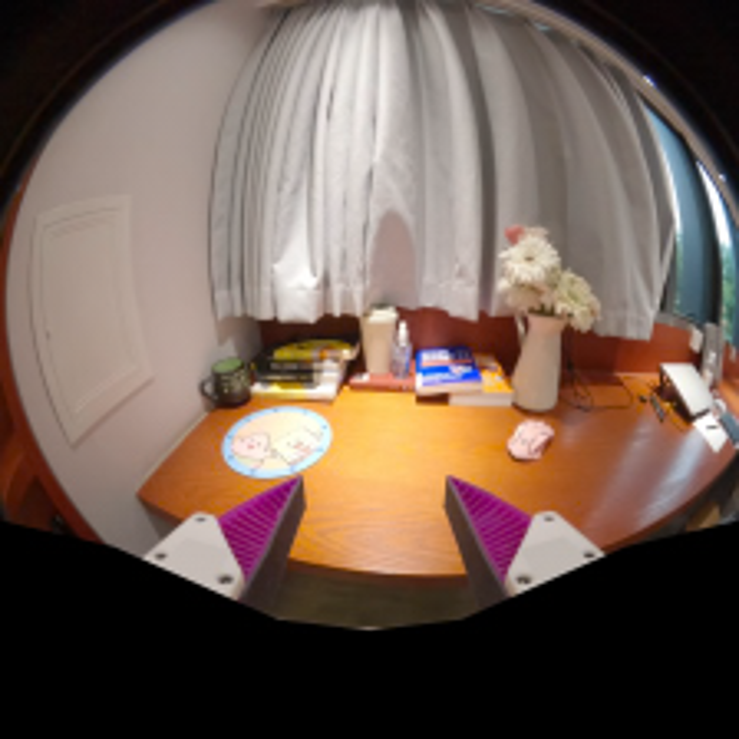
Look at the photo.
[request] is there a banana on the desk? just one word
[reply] no
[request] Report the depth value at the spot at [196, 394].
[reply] 57.0 cm.
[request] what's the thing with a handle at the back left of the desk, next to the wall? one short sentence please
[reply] it's a dark green mug.
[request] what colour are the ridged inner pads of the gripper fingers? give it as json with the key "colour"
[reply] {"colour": "purple"}
